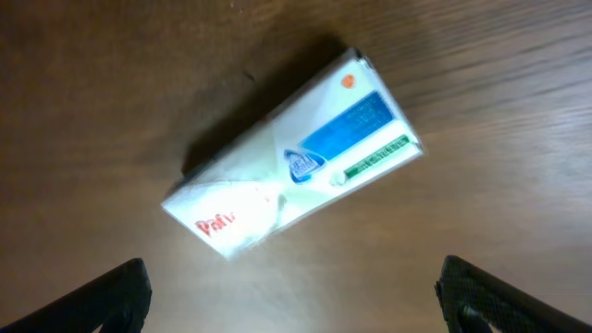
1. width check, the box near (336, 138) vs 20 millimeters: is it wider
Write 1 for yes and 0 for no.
1
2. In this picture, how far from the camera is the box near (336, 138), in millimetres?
The z-distance from the camera to the box near (336, 138) is 121 millimeters.
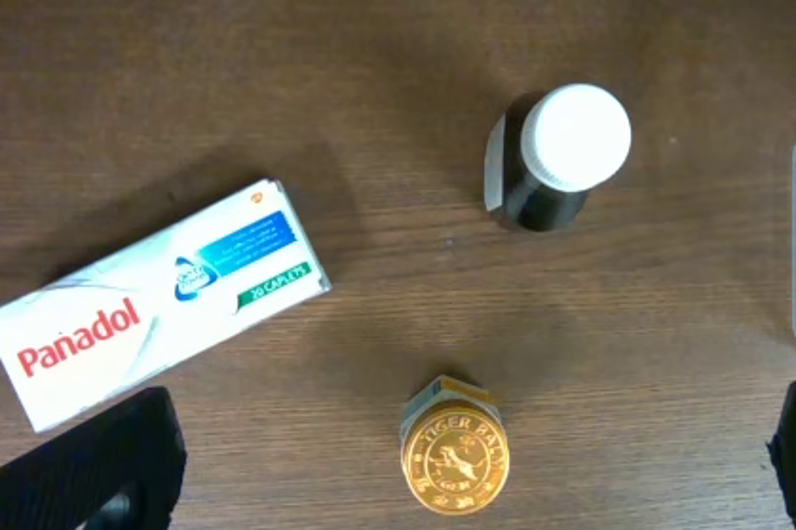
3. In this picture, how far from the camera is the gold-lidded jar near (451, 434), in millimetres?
The z-distance from the camera to the gold-lidded jar near (451, 434) is 225 millimeters.
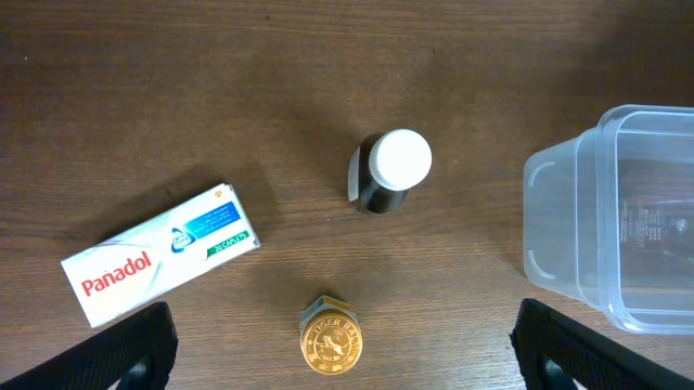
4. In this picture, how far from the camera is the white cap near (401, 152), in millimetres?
The z-distance from the camera to the white cap near (401, 152) is 179 millimeters.
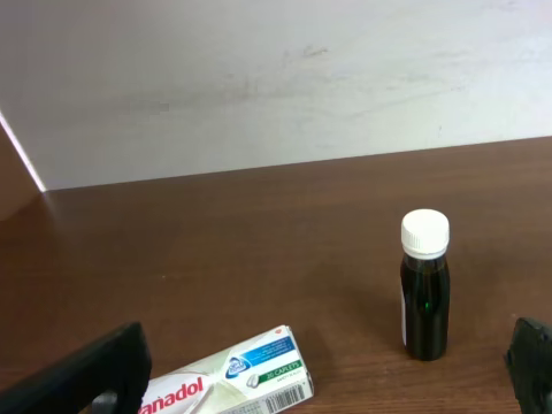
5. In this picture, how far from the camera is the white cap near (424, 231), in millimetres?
The z-distance from the camera to the white cap near (424, 231) is 234 millimeters.
